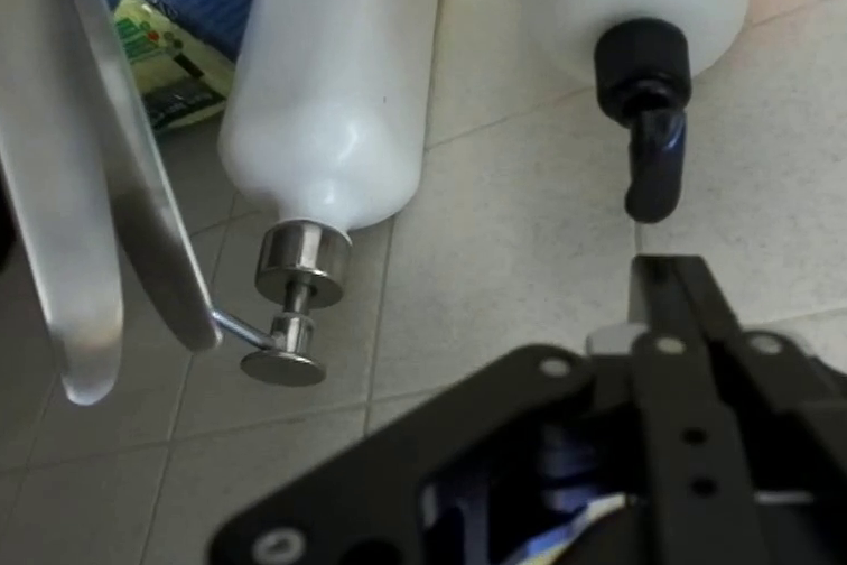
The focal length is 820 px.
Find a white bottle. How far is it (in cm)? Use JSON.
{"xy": [322, 132], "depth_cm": 29.0}
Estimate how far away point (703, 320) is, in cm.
13.8
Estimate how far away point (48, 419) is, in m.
0.41
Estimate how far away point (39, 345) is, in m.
0.45
